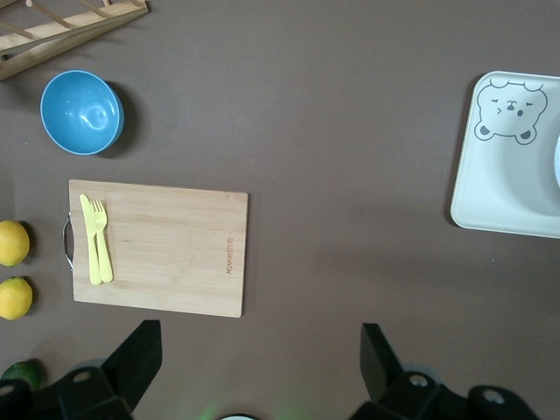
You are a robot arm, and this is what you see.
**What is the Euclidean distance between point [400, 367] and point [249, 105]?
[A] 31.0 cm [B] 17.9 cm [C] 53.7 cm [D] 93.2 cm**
[C] 53.7 cm

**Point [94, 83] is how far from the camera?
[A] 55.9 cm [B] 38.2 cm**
[A] 55.9 cm

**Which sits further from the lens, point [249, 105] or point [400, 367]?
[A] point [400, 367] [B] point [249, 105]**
[B] point [249, 105]

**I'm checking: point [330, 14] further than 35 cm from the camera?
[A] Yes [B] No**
[A] Yes

